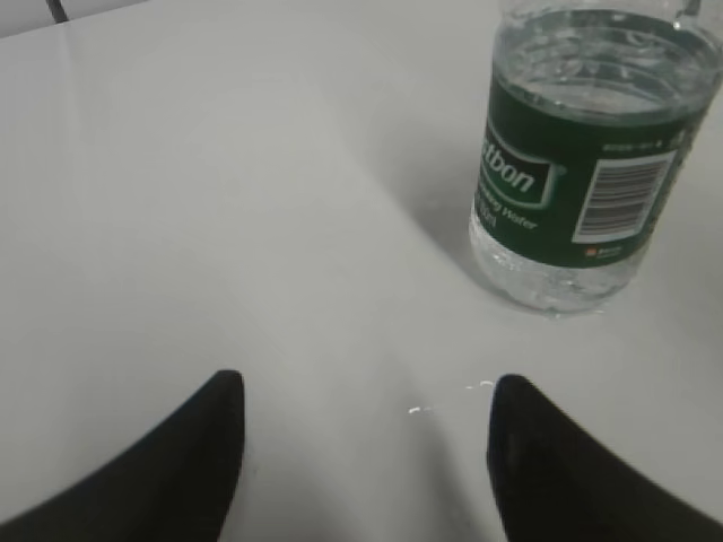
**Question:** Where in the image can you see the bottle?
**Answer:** 576,168

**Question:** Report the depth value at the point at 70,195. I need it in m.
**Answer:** 0.257 m.

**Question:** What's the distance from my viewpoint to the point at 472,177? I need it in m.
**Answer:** 0.247 m.

